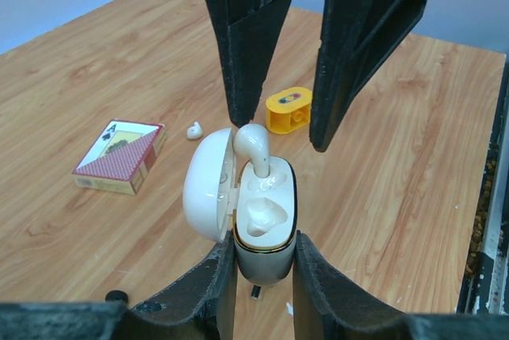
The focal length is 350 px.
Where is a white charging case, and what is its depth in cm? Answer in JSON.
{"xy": [253, 200], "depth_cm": 12.9}
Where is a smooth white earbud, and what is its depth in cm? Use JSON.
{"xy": [250, 139], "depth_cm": 13.7}
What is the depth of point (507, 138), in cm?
42.1
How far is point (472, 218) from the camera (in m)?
0.343
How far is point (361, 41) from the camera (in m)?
0.134
